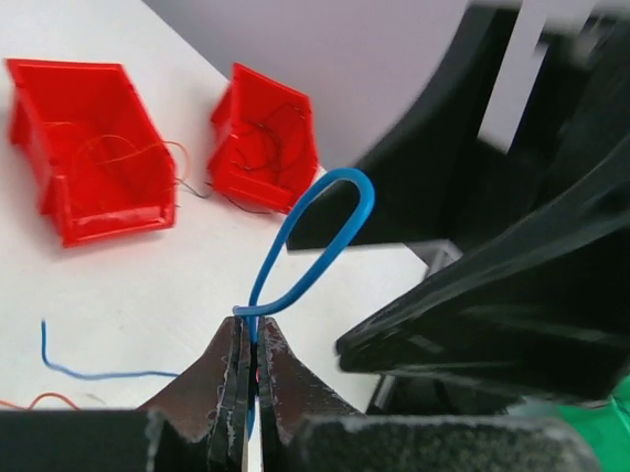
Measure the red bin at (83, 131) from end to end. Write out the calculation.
Real size ≈ 18.0 cm
Edges: (75, 63), (108, 236)
Apparent size = √((108 − 75)² + (236 − 63)²) = 176 px
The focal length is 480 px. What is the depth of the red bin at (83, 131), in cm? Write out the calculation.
Depth = focal length × real size ÷ apparent size = 480 × 18.0 ÷ 176 = 49.1 cm
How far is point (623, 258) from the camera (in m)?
0.129
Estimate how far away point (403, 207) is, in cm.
21.0
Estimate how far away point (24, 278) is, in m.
0.428
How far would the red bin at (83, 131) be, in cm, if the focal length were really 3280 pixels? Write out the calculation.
Depth = focal length × real size ÷ apparent size = 3280 × 18.0 ÷ 176 = 335.5 cm
